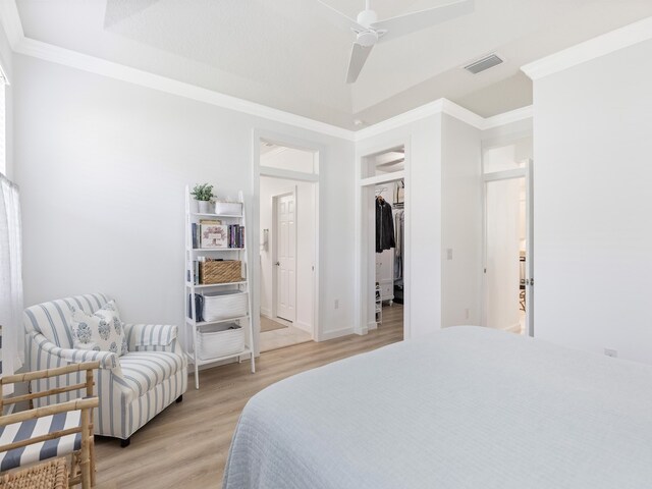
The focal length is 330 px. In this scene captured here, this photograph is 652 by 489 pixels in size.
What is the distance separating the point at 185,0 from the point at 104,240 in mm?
1882

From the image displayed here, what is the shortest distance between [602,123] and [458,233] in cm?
154

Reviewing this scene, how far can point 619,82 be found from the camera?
7.77ft

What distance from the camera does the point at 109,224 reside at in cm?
273

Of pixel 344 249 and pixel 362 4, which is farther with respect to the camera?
pixel 344 249

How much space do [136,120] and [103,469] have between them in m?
2.56

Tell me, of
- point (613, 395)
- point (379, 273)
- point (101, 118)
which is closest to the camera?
point (613, 395)

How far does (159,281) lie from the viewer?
298cm

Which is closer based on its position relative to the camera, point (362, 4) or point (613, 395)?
point (613, 395)

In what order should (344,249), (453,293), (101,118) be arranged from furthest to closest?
1. (344,249)
2. (453,293)
3. (101,118)

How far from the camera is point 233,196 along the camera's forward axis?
3.41 metres

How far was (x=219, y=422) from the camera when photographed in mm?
2289

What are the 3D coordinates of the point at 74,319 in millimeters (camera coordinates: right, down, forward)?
(-1636, 488, 2160)

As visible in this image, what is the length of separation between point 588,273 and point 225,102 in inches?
138

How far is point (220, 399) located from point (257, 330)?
99cm

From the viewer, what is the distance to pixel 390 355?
4.97 feet

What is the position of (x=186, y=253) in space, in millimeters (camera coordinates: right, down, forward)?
(-1298, 81, 3096)

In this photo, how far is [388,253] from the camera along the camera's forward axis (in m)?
6.39

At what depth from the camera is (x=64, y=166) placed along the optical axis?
2.54 metres

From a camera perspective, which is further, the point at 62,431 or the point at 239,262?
the point at 239,262

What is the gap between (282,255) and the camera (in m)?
5.15

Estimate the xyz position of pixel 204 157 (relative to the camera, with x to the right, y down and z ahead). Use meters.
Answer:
(-1.18, -0.85, 3.22)

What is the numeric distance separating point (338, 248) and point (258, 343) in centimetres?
153
